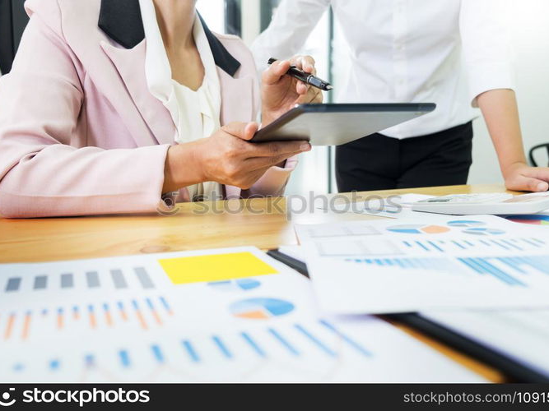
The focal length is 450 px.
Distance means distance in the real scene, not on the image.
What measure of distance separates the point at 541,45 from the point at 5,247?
11.2 ft

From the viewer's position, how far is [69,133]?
68 cm

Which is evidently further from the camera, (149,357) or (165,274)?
(165,274)

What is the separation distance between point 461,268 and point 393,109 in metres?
0.20

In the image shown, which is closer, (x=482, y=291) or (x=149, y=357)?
(x=149, y=357)

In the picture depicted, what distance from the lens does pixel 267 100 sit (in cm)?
88

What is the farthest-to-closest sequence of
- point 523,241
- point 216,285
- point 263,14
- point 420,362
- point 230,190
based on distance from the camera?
point 263,14 → point 230,190 → point 523,241 → point 216,285 → point 420,362

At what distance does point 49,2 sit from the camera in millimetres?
699

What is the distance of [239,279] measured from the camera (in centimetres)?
33

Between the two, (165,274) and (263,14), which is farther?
(263,14)

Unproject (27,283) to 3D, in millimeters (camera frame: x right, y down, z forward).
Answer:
(-179, 56, 326)

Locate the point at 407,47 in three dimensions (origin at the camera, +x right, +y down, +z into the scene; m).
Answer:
(0.36, -0.43, 1.22)

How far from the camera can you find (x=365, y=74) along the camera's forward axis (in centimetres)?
132

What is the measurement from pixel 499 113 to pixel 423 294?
858mm

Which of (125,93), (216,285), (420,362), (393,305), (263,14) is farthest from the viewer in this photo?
(263,14)

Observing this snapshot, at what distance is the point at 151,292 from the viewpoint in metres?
0.30

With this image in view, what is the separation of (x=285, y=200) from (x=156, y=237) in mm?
370

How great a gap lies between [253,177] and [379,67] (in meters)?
0.80

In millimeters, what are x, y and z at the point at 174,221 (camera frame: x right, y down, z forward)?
(-133, 21, 595)

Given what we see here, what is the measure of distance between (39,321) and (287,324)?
14 centimetres

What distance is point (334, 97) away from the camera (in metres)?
3.10

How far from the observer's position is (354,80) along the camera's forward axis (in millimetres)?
1387

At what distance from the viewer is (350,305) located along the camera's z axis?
10.3 inches
